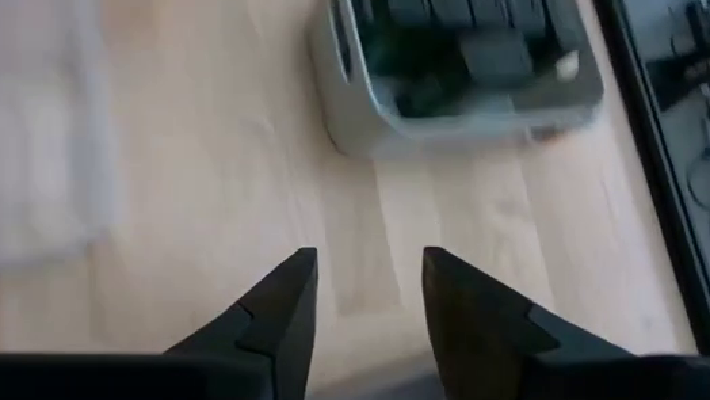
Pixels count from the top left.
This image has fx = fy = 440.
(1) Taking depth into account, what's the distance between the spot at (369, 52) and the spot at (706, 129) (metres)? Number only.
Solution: 2.396
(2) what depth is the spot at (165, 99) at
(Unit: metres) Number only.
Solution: 0.276
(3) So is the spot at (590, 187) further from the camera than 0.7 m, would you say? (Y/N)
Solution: N.
